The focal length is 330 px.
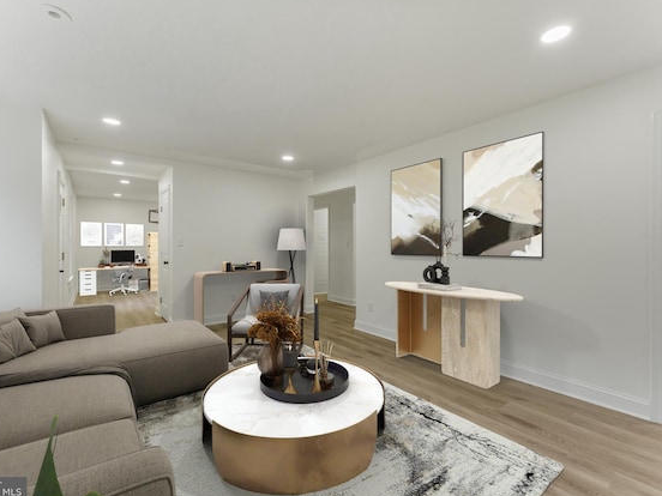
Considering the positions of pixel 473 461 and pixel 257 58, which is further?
pixel 257 58

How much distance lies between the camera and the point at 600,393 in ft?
8.51

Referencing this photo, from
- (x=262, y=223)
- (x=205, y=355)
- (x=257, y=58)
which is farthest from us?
(x=262, y=223)

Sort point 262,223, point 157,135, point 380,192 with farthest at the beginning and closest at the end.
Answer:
point 262,223, point 380,192, point 157,135

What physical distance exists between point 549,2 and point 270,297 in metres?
3.42

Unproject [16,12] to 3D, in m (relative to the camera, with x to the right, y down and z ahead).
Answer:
(-1.74, -1.30, 1.82)

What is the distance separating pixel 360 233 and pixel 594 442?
3.34 meters

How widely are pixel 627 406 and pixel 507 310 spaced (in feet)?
3.39

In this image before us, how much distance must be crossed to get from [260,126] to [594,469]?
3.73 m

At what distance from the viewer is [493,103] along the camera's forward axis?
2.94 m

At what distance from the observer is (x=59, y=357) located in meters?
2.24

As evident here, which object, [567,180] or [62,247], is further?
[62,247]

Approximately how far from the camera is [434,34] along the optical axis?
201 cm

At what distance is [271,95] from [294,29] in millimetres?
879

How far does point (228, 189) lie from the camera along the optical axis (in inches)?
209

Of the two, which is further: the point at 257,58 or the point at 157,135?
the point at 157,135

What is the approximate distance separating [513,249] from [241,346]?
3.06m

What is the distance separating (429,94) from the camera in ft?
9.11

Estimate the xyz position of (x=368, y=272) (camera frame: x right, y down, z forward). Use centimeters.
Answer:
(53, 34, 471)

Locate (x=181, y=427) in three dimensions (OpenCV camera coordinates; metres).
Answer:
(-0.99, 1.18, 2.19)

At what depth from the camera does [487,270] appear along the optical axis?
10.9 feet

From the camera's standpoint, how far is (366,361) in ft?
11.5

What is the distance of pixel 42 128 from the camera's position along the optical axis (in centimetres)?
305
